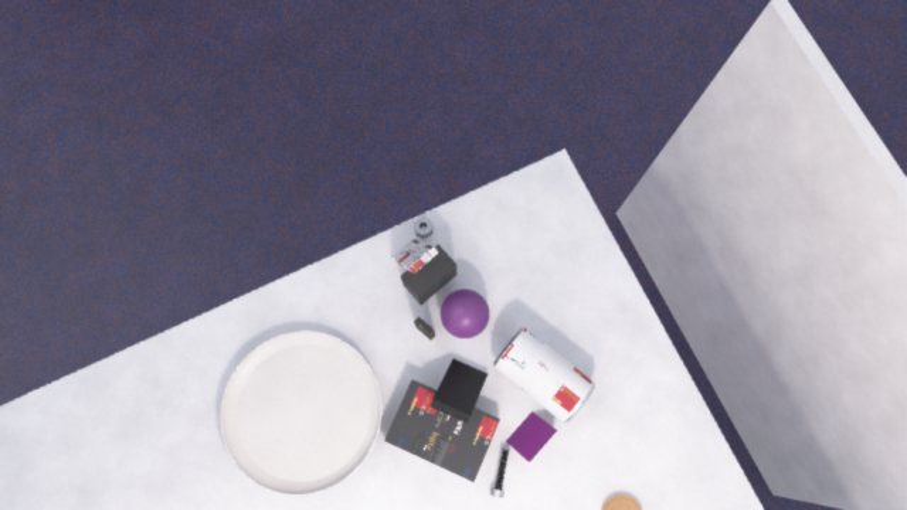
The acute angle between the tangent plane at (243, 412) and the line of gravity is 88°.
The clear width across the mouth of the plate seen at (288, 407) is 21 centimeters.
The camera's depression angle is 76°.
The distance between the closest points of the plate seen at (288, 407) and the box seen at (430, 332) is 8 centimeters.
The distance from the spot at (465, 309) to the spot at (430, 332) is 6 centimeters.
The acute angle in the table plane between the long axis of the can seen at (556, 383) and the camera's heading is 50°.
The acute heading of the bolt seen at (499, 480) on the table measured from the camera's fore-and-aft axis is 14°.
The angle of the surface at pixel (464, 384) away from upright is 49°.
